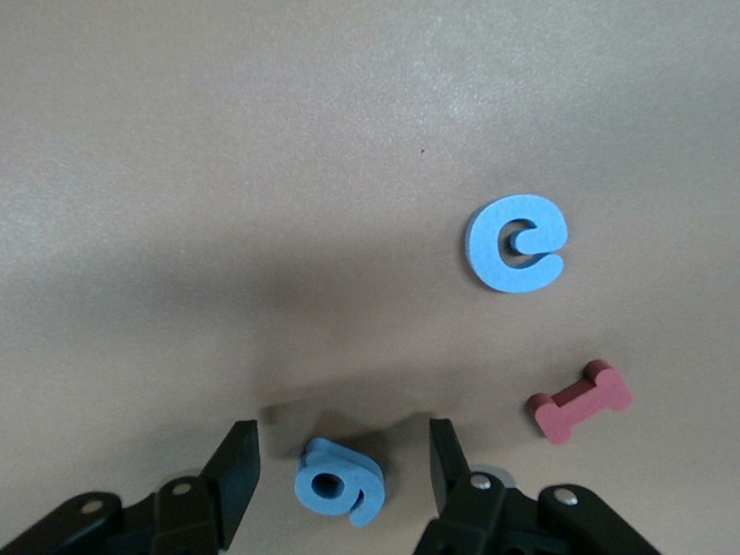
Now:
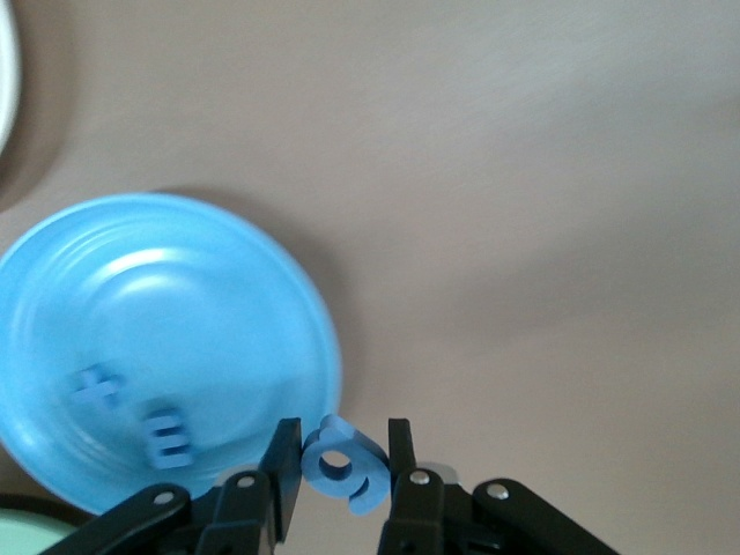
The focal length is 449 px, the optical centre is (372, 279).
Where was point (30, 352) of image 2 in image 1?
out of view
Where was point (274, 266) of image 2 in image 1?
out of view
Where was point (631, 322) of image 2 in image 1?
[126, 356]
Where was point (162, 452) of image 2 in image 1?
out of view
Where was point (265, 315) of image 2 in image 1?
out of view
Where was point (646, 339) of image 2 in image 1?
[161, 388]
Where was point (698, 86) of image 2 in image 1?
out of view
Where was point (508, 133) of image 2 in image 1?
out of view
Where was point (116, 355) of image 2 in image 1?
out of view
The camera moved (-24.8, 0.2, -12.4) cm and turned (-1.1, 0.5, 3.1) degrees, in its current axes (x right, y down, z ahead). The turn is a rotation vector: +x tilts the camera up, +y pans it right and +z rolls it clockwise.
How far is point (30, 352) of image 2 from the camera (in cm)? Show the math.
In image 1: out of view, so can't triangulate
Estimated depth ≈ 25.7 cm
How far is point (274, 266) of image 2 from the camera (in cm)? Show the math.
In image 1: out of view, so can't triangulate
Estimated depth ≈ 24.8 cm
